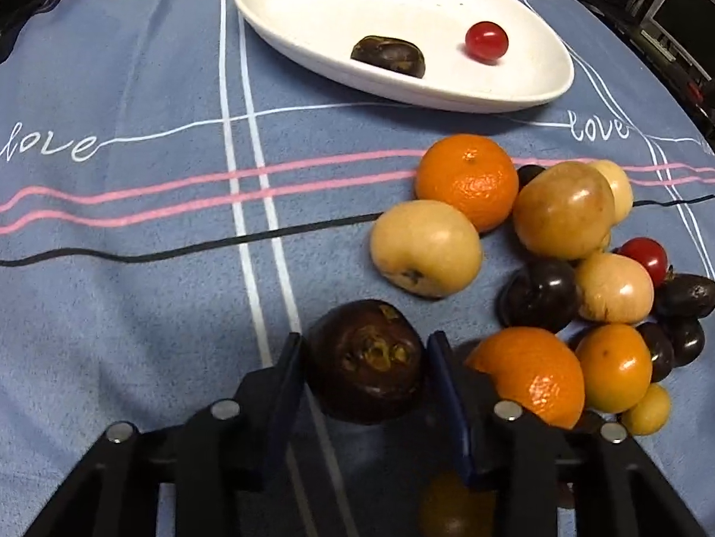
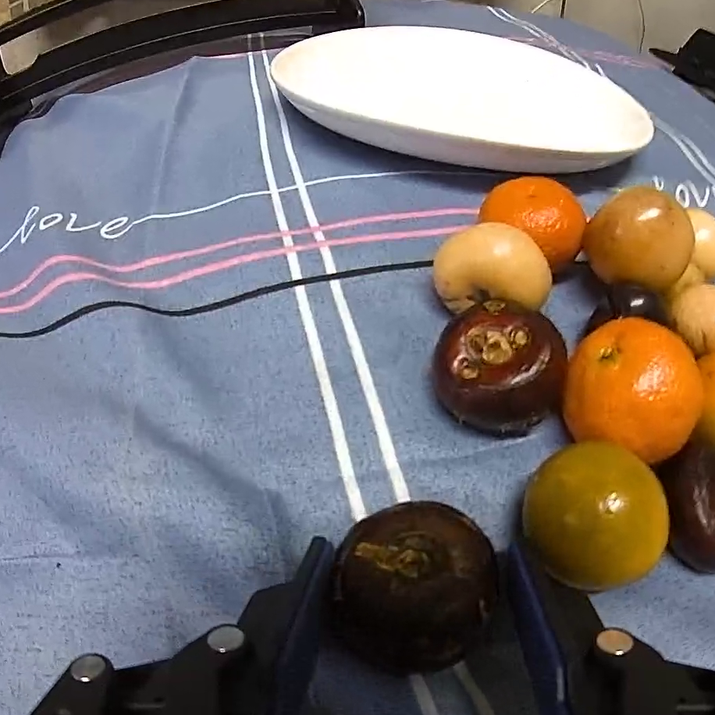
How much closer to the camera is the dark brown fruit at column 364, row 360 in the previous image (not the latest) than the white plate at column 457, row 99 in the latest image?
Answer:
174 mm
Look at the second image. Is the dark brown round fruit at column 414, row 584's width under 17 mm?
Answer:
Nope
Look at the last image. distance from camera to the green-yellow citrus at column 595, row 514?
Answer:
109 mm
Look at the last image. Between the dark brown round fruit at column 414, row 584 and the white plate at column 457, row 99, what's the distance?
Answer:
319 mm
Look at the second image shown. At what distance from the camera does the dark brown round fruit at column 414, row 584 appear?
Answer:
103 mm
